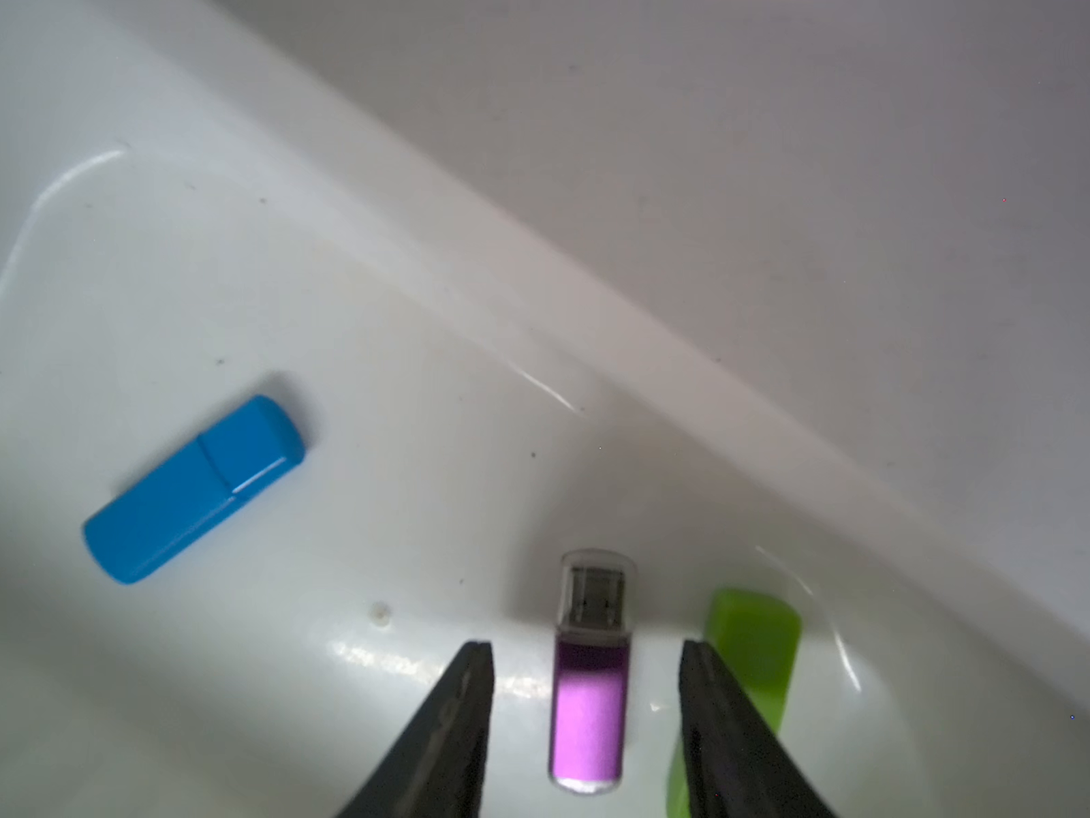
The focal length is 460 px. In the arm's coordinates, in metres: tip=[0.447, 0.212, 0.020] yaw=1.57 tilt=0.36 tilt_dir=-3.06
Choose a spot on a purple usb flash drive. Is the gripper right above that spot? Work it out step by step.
Purple usb flash drive: pixel (588, 709)
Going straight down, the gripper lands at: (575, 647)
Error right in the picture ≈ 0.003 m
Error up in the picture ≈ -0.012 m
Picture right, in the arm's axes = (cos(yaw), sin(yaw)) = (cos(1.57), sin(1.57)) = (0.001, 1.000)
Picture up, in the arm's axes = (-sin(yaw), cos(yaw)) = (-1.000, 0.001)
Move = error right × picture right + error up × picture up = 0.003 × (0.001, 1.000) + (-0.012) × (-1.000, 0.001) = (0.012, 0.003) m
Goal = tip + move = (0.447, 0.212) + (0.012, 0.003) = (0.459, 0.215) m
Length of the move = √(0.012² + 0.003²) = 0.012 m
Lined up (within 0.02 m)? 0.012 < 0.02, so yes
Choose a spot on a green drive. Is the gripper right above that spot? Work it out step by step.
Green drive: pixel (754, 652)
Going straight down, the gripper lands at: (575, 647)
Error right in the picture ≈ 0.039 m
Error up in the picture ≈ 0.000 m
Picture right, in the arm's axes = (cos(yaw), sin(yaw)) = (cos(1.57), sin(1.57)) = (0.001, 1.000)
Picture up, in the arm's axes = (-sin(yaw), cos(yaw)) = (-1.000, 0.001)
Move = error right × picture right + error up × picture up = 0.039 × (0.001, 1.000) + 0.000 × (-1.000, 0.001) = (0.000, 0.039) m
Goal = tip + move = (0.447, 0.212) + (0.000, 0.039) = (0.447, 0.251) m
Length of the move = √(0.000² + 0.039²) = 0.039 m
Lined up (within 0.02 m)? 0.039 ≥ 0.02, so no
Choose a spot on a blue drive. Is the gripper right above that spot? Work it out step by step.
Blue drive: pixel (196, 489)
Going straight down, the gripper lands at: (575, 647)
Error right in the picture ≈ -0.085 m
Error up in the picture ≈ 0.032 m
Picture right, in the arm's axes = (cos(yaw), sin(yaw)) = (cos(1.57), sin(1.57)) = (0.001, 1.000)
Picture up, in the arm's axes = (-sin(yaw), cos(yaw)) = (-1.000, 0.001)
Move = error right × picture right + error up × picture up = -0.085 × (0.001, 1.000) + 0.032 × (-1.000, 0.001) = (-0.032, -0.085) m
Goal = tip + move = (0.447, 0.212) + (-0.032, -0.085) = (0.415, 0.127) m
Length of the move = √((-0.032)² + (-0.085)²) = 0.091 m
Lined up (within 0.02 m)? 0.091 ≥ 0.02, so no
